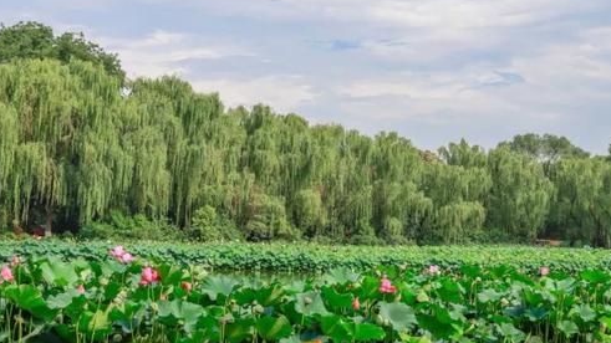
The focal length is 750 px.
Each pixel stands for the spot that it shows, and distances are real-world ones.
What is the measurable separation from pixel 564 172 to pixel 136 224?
17.1 m

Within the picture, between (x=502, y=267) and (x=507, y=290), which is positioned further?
(x=502, y=267)

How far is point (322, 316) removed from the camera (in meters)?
3.43

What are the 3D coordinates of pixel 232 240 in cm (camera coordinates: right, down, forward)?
(-196, 184, 2013)

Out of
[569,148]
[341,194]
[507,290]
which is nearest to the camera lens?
[507,290]

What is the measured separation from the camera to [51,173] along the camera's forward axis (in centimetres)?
1742

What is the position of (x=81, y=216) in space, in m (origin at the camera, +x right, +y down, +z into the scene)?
(-5.30, 1.07, 17.90)

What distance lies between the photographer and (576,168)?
28.3 metres

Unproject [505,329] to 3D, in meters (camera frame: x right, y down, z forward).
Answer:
(1.14, 0.90, 4.29)

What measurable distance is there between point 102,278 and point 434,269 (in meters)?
3.03

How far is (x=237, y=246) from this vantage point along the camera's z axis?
16531 millimetres

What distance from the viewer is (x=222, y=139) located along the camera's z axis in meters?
21.2

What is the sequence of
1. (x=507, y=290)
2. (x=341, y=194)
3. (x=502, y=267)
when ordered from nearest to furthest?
1. (x=507, y=290)
2. (x=502, y=267)
3. (x=341, y=194)

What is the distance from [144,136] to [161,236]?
101 inches

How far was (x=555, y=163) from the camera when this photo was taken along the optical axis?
3099cm

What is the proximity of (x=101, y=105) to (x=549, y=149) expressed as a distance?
1554 inches

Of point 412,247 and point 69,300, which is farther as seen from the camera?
point 412,247

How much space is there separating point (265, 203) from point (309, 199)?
138 cm

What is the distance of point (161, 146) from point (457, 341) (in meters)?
15.7

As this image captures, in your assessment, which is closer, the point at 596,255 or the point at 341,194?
the point at 596,255

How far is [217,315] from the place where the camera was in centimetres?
341

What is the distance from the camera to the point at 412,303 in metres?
4.43

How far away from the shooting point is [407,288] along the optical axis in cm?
470
